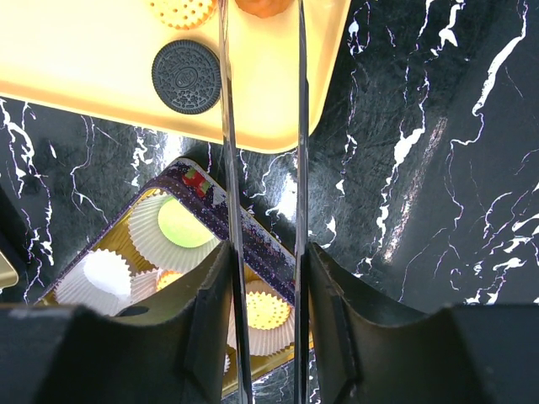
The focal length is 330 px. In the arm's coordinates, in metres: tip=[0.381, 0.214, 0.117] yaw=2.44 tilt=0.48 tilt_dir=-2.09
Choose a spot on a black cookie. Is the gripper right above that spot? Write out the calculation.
Black cookie: at (186, 75)
Where the gripper would land: (284, 175)
Error right in the image ≈ -0.061 m
Error up in the image ≈ 0.071 m
Image right, in the arm's axes = (cos(yaw), sin(yaw)) = (cos(2.44), sin(2.44)) = (-0.764, 0.645)
Image up, in the arm's axes = (-sin(yaw), cos(yaw)) = (-0.645, -0.764)
Move = error right × image right + error up × image up = -0.061 × (-0.764, 0.645) + 0.071 × (-0.645, -0.764) = (0.001, -0.094) m
Target = tip + move = (0.381, 0.214) + (0.001, -0.094) = (0.382, 0.120) m
Distance to move = √(0.001² + (-0.094)²) = 0.094 m
Lined up (within 0.02 m)? 0.094 ≥ 0.02, so no
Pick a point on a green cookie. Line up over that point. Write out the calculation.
Green cookie: at (180, 226)
Where the gripper would land: (284, 175)
Error right in the image ≈ -0.080 m
Error up in the image ≈ -0.039 m
Image right, in the arm's axes = (cos(yaw), sin(yaw)) = (cos(2.44), sin(2.44)) = (-0.764, 0.645)
Image up, in the arm's axes = (-sin(yaw), cos(yaw)) = (-0.645, -0.764)
Move = error right × image right + error up × image up = -0.080 × (-0.764, 0.645) + (-0.039) × (-0.645, -0.764) = (0.086, -0.022) m
Target = tip + move = (0.381, 0.214) + (0.086, -0.022) = (0.467, 0.192) m
Distance to move = √(0.086² + (-0.022)²) = 0.089 m
Lined up before the move (within 0.02 m)? 0.089 ≥ 0.02, so no
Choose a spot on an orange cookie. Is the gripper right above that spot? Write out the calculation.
Orange cookie: at (180, 14)
Where the gripper would land: (284, 175)
Error right in the image ≈ -0.061 m
Error up in the image ≈ 0.105 m
Image right, in the arm's axes = (cos(yaw), sin(yaw)) = (cos(2.44), sin(2.44)) = (-0.764, 0.645)
Image up, in the arm's axes = (-sin(yaw), cos(yaw)) = (-0.645, -0.764)
Move = error right × image right + error up × image up = -0.061 × (-0.764, 0.645) + 0.105 × (-0.645, -0.764) = (-0.021, -0.120) m
Target = tip + move = (0.381, 0.214) + (-0.021, -0.120) = (0.360, 0.094) m
Distance to move = √((-0.021)² + (-0.120)²) = 0.122 m
Lined up (within 0.02 m)? 0.122 ≥ 0.02, so no
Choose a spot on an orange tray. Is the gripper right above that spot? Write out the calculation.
Orange tray: at (77, 56)
Where the gripper would land: (284, 175)
Error right in the image ≈ -0.139 m
Error up in the image ≈ 0.084 m
Image right, in the arm's axes = (cos(yaw), sin(yaw)) = (cos(2.44), sin(2.44)) = (-0.764, 0.645)
Image up, in the arm's axes = (-sin(yaw), cos(yaw)) = (-0.645, -0.764)
Move = error right × image right + error up × image up = -0.139 × (-0.764, 0.645) + 0.084 × (-0.645, -0.764) = (0.052, -0.154) m
Target = tip + move = (0.381, 0.214) + (0.052, -0.154) = (0.433, 0.060) m
Distance to move = √(0.052² + (-0.154)²) = 0.163 m
Lined up (within 0.02 m)? 0.163 ≥ 0.02, so no
